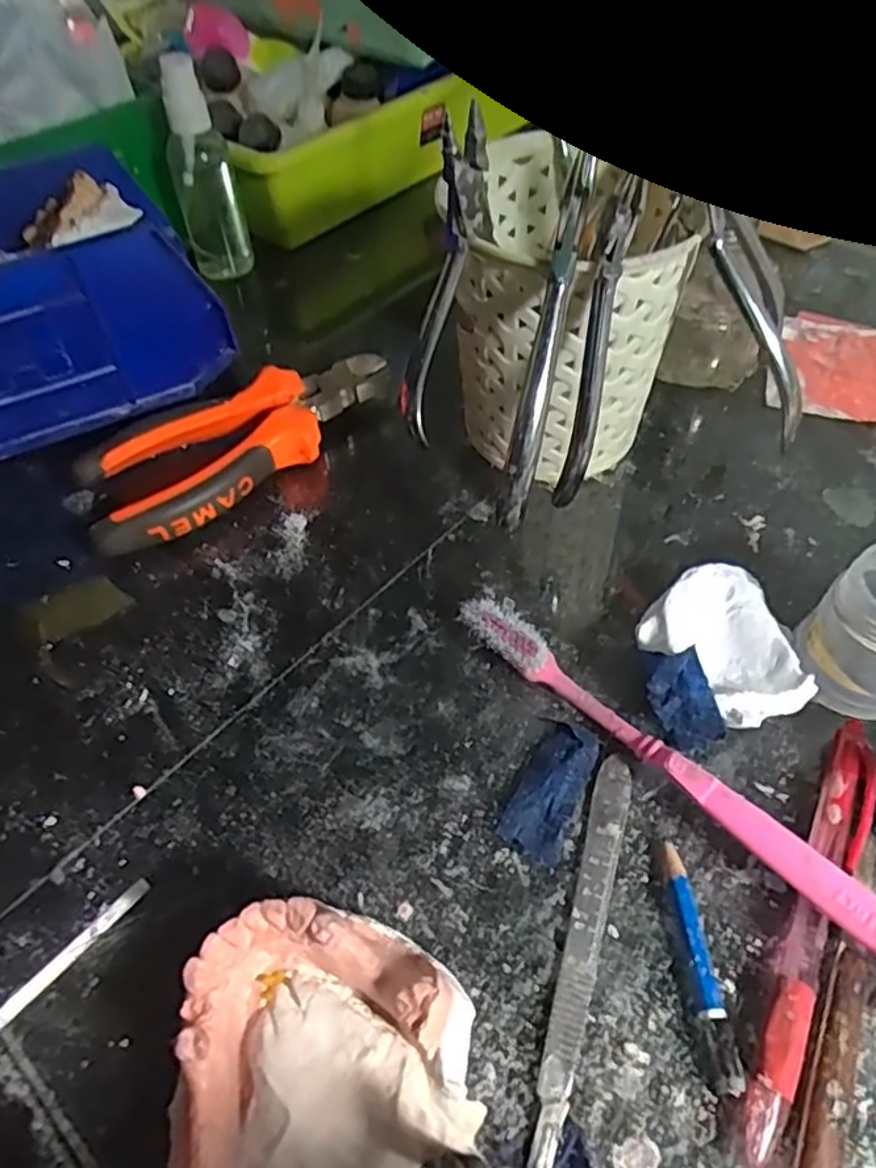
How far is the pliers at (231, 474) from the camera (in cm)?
34.4
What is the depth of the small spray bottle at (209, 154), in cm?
41.1
